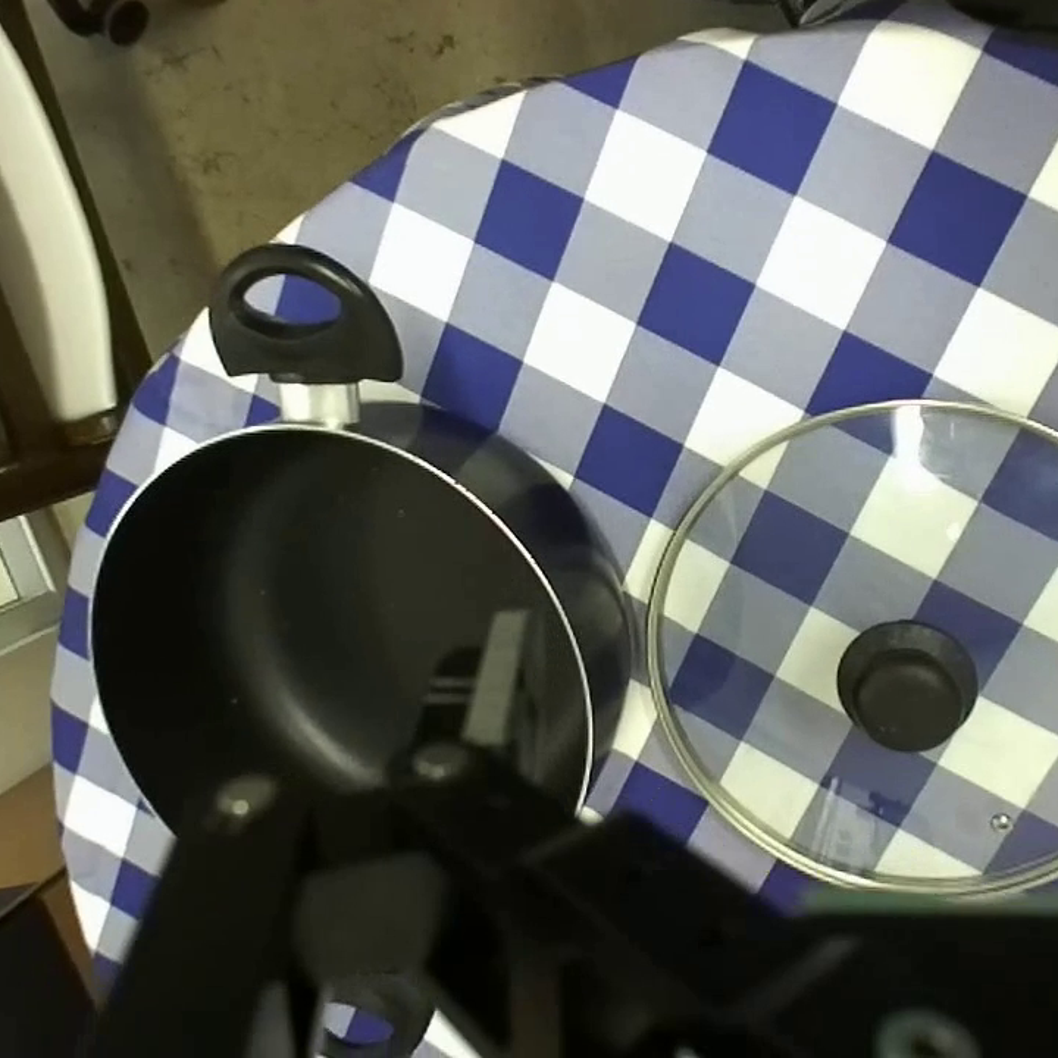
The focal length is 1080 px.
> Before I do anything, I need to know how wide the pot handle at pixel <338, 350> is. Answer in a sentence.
The width of the pot handle at pixel <338, 350> is 3.0 inches.
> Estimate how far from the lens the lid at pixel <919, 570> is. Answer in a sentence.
The z-distance from the camera to the lid at pixel <919, 570> is 19.5 inches.
